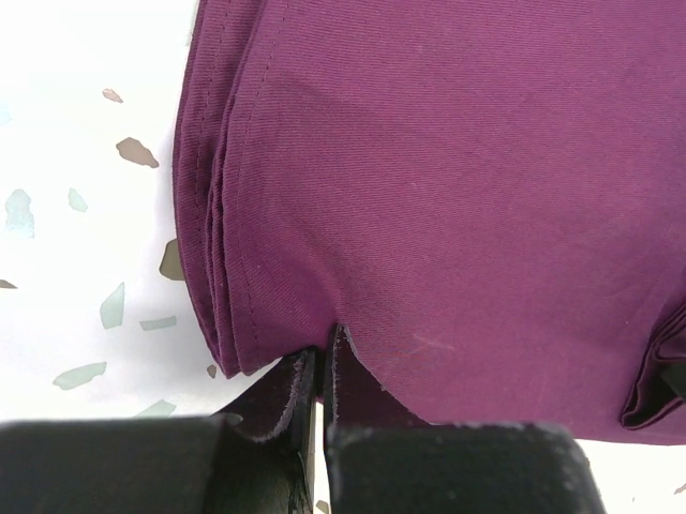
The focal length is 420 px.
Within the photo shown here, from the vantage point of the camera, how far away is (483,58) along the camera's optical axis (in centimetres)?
14.0

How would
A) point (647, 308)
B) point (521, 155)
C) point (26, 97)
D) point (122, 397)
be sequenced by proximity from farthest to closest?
point (647, 308) → point (521, 155) → point (122, 397) → point (26, 97)

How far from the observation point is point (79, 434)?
0.033 m

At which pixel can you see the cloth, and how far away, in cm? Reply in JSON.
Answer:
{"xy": [450, 182], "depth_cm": 15.0}

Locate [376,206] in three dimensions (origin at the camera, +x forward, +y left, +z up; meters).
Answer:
(0.143, -0.009, 0.019)

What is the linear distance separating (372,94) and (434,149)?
0.096 ft

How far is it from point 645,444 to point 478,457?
0.956 feet

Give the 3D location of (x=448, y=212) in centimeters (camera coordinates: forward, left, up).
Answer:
(15.3, -3.6, 1.8)

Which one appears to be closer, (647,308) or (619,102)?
(619,102)

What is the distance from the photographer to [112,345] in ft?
0.421

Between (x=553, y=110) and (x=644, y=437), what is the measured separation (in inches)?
8.18

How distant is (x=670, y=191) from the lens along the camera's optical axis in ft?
0.605

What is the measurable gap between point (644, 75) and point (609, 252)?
0.239 ft

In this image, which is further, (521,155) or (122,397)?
(521,155)

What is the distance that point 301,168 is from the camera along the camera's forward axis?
0.429ft

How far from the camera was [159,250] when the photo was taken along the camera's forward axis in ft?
0.411

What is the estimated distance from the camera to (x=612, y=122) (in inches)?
6.47

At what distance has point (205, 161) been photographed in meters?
0.119
